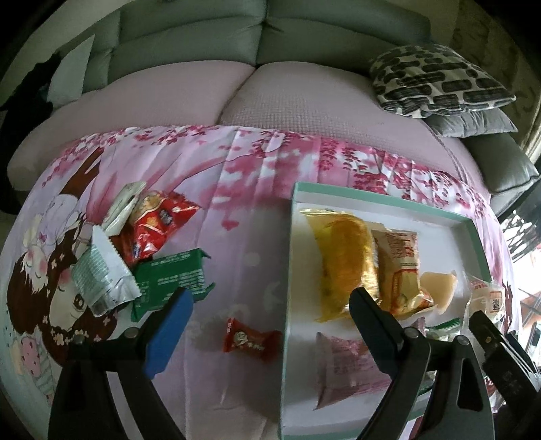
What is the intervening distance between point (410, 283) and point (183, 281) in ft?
0.613

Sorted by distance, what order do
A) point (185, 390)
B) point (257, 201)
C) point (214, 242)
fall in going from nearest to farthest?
point (185, 390)
point (214, 242)
point (257, 201)

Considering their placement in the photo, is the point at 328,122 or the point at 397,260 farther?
the point at 328,122

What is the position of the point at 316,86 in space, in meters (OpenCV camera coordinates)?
(0.118, -0.365, 0.414)

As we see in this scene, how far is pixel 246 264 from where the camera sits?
189 mm

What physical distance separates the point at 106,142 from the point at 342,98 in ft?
1.653

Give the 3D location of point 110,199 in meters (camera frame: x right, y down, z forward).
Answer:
(-0.211, -0.045, 0.213)

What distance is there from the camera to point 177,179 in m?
0.234

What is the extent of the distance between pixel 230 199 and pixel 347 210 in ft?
0.432

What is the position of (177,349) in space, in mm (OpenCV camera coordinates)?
(-79, 100, 145)

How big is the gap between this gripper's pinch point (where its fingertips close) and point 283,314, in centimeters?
5.2

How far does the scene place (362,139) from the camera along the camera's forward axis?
32.0 centimetres

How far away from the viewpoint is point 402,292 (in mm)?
142

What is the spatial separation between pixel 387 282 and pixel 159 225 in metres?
0.205

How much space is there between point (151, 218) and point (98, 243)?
55 millimetres

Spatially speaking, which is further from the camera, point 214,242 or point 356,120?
point 356,120

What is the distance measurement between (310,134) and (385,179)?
0.143 metres

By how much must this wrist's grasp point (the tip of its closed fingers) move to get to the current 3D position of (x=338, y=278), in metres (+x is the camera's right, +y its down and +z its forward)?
(0.053, 0.000, 0.020)

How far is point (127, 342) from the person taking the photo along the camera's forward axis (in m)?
0.060

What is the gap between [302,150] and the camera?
0.273 metres

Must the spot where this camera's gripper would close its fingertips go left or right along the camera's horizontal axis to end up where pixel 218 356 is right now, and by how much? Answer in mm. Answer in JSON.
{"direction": "left", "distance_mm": 42}

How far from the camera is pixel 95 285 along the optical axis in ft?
0.404

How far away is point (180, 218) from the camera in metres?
0.172

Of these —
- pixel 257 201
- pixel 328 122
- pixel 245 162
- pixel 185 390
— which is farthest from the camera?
pixel 328 122

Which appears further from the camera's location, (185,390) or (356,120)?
(356,120)

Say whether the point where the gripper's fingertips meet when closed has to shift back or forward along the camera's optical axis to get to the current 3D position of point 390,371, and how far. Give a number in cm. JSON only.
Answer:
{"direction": "back", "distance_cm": 7.3}

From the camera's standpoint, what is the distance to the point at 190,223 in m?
0.207
